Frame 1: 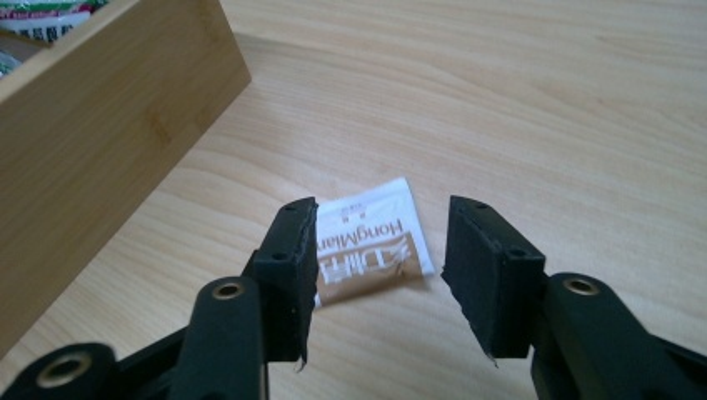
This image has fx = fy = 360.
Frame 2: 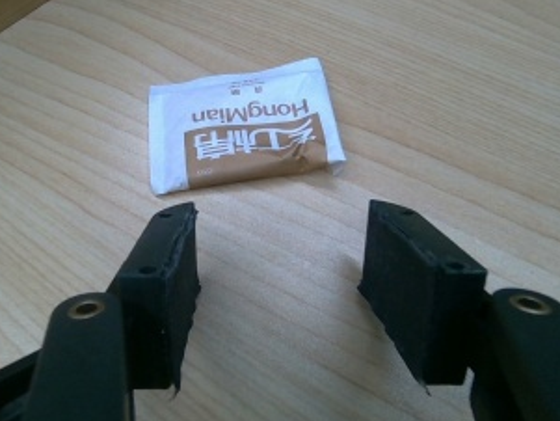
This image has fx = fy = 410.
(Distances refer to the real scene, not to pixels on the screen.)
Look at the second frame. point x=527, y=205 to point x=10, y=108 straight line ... 6.9 inches
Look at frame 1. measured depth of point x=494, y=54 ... 8.7 inches
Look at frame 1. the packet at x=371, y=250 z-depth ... 6.0 inches
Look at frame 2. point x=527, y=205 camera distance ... 5.0 inches
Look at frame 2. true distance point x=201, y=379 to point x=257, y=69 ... 4.3 inches
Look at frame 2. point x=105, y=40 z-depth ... 6.2 inches
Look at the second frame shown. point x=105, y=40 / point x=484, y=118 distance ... 5.8 inches
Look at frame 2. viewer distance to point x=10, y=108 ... 5.4 inches
